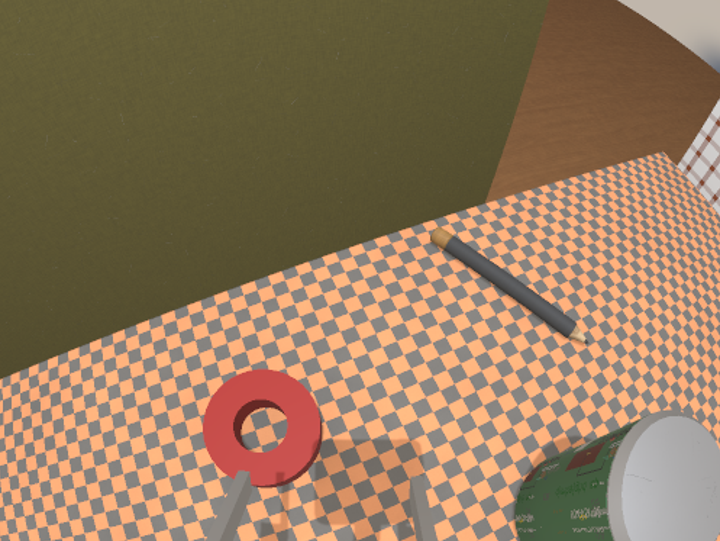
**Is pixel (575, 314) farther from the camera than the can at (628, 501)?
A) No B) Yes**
B)

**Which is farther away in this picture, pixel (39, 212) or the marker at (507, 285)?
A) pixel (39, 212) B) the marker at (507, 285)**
A)

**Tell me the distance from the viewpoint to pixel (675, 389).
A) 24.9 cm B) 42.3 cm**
A)

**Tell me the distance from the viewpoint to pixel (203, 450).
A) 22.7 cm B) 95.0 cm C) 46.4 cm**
A)

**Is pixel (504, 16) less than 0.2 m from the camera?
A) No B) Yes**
A)

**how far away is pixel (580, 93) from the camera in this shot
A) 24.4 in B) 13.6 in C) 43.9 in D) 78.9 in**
D)

